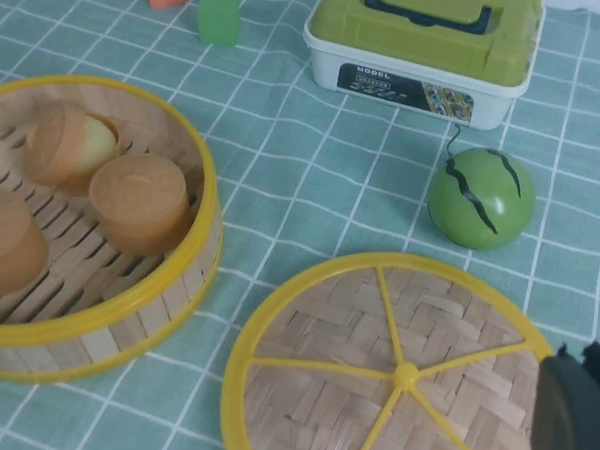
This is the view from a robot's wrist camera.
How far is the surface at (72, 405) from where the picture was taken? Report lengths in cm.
42.9 cm
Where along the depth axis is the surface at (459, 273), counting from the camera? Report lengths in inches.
18.7 in
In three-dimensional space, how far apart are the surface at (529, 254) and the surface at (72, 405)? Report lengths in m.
0.352 m
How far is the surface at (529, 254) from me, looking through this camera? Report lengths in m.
0.510 m
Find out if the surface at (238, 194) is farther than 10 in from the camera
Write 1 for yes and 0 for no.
1
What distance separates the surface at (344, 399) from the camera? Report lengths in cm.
39.8 cm
